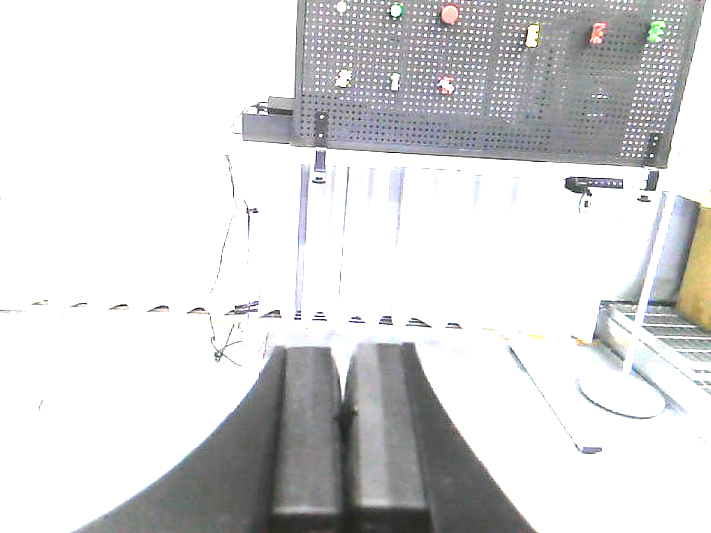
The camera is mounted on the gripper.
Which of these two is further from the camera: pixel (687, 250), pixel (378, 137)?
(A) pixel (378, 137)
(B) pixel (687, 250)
(B)

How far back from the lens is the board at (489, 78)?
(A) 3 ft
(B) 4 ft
(B)

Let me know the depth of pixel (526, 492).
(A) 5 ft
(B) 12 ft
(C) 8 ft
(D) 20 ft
(A)

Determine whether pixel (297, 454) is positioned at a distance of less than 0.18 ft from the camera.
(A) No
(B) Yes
(A)

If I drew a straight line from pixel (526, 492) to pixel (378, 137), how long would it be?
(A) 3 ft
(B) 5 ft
(A)

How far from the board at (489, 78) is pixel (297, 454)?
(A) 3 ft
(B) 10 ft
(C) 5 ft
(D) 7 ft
(C)

